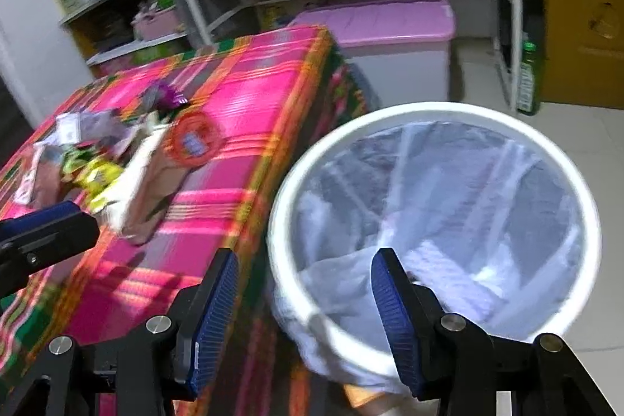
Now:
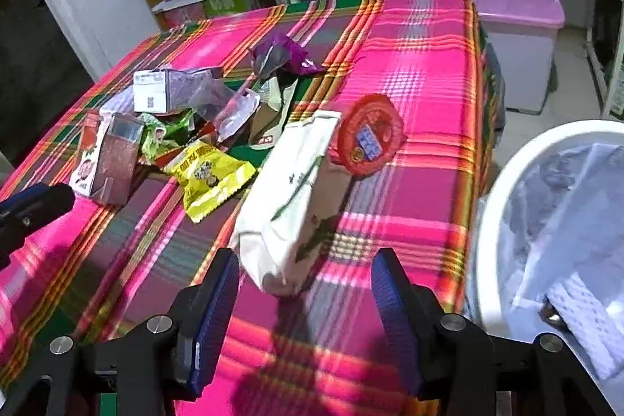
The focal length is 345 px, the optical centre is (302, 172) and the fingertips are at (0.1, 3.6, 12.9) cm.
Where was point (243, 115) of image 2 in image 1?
[128, 139]
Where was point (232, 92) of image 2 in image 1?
[127, 126]
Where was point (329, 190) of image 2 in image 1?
[169, 178]
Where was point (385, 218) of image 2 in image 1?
[203, 191]
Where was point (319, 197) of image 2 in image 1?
[160, 182]
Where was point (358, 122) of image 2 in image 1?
[183, 129]
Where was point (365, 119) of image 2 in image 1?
[189, 127]
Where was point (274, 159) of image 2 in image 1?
[134, 161]
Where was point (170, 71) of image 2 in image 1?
[82, 113]
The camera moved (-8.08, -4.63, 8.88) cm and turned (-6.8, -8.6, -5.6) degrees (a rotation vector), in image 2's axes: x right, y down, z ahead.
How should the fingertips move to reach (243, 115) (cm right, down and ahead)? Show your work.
Same point in image 1: (128, 139)
Lens distortion: too large to triangulate
Estimated depth ~ 25.2 cm
Right of the camera = (x - centre x) * depth / focal length = (243 - 302) * 25.2 / 345 = -4.3 cm
Down from the camera = (y - centre y) * depth / focal length = (115 - 172) * 25.2 / 345 = -4.2 cm
Offset = (right, down, depth) - fingertips = (-4.3, -4.2, 25.2) - (0.1, 3.6, 12.9) = (-4.4, -7.8, 12.3) cm
Between the fingers? no
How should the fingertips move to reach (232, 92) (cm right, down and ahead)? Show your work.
Same point in image 1: (127, 126)
Lens distortion: too large to triangulate
Estimated depth ~ 26.1 cm
Right of the camera ~ -5.5 cm
Down from the camera ~ -6.3 cm
Offset = (right, down, depth) - fingertips = (-5.5, -6.3, 26.1) - (0.1, 3.6, 12.9) = (-5.6, -9.9, 13.2) cm
Between the fingers? no
